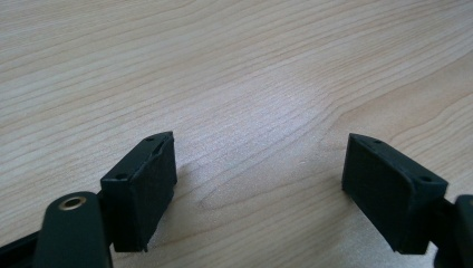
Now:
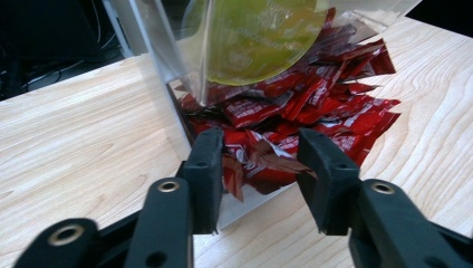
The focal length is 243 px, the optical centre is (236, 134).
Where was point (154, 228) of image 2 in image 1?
on the gripper
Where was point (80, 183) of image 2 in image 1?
out of view
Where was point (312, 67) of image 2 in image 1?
out of view
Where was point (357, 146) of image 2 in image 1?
moved
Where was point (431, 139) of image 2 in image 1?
out of view
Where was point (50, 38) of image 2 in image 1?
out of view
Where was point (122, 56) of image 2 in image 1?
out of view
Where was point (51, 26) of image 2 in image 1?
out of view
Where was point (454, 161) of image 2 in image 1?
out of view
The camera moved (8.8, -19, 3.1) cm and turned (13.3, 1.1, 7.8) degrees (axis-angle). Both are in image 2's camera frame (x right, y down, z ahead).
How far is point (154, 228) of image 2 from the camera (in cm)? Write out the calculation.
Same point in image 1: it moves with the camera, so can't triangulate
Depth ~ 5.6 cm
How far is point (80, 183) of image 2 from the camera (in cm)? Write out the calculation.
Same point in image 1: out of view, so can't triangulate
Depth ~ 23.7 cm
